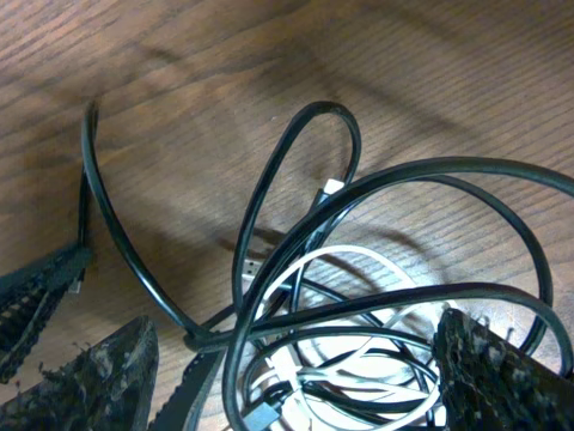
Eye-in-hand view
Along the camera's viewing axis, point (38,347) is twenty-six centimetres out.
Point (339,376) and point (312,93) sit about sixteen centimetres from each other.
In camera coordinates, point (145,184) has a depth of twenty-four centimetres.
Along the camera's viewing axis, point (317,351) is twenty-three centimetres out.
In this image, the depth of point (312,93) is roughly twenty-two centimetres.
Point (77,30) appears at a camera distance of twenty-three centimetres.
